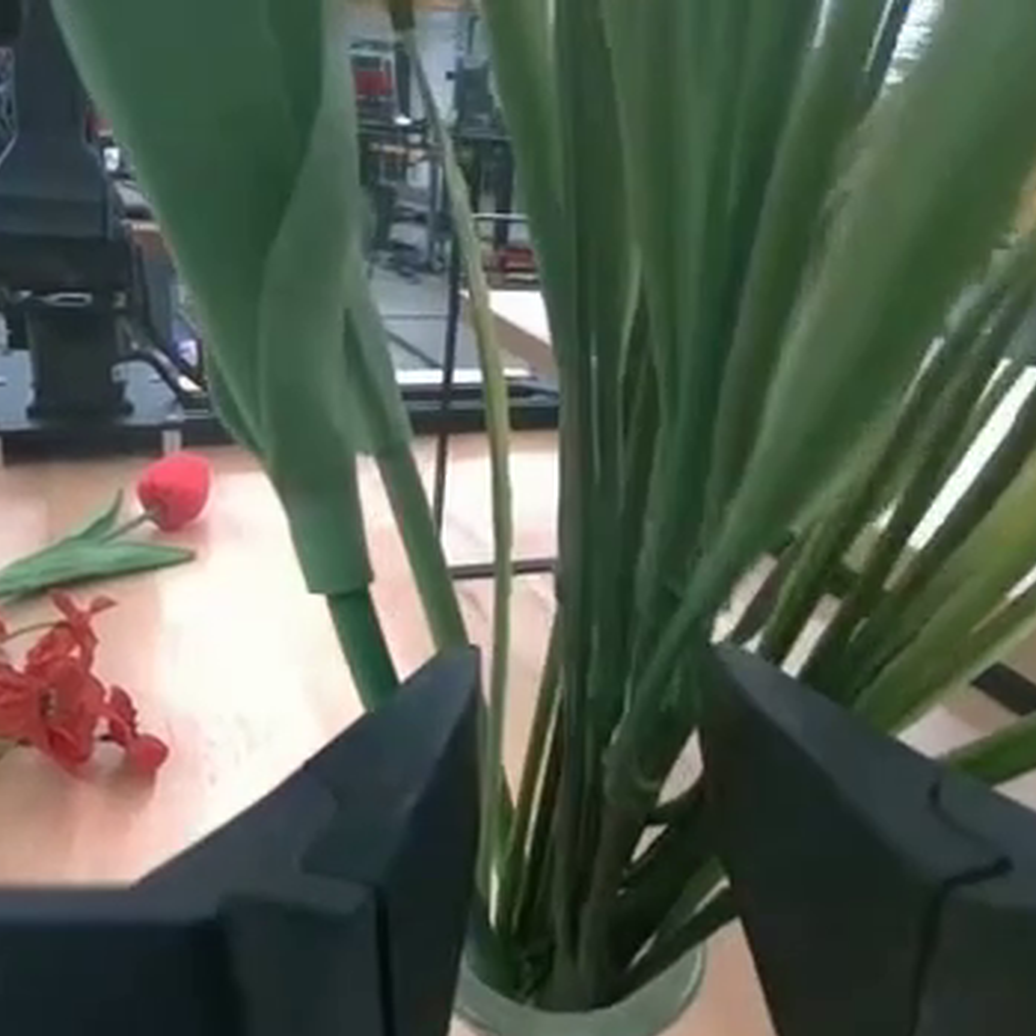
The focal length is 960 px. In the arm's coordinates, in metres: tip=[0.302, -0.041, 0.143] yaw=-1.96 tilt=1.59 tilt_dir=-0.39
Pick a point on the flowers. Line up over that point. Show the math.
Flowers: at (722, 446)
Spot straight below the gripper: (583, 900)
Gap right in the image: about 0.011 m
Gap up in the image: about 0.005 m
Image right, in the arm's axes = (cos(yaw), sin(yaw)) = (cos(-1.96), sin(-1.96)) = (-0.379, -0.925)
Image up, in the arm's axes = (-sin(yaw), cos(yaw)) = (0.925, -0.379)
Move = gap right * image right + gap up * image up = 0.011 * (-0.379, -0.925) + 0.005 * (0.925, -0.379) = (0.000, -0.012) m
New position = tip + move = (0.302, -0.041) + (0.000, -0.012) = (0.302, -0.053) m
Distance to move = sqrt(0.000^2 + (-0.012)^2) = 0.012 m
Lined up before the move (within 0.02 m)? 0.012 < 0.02, so yes
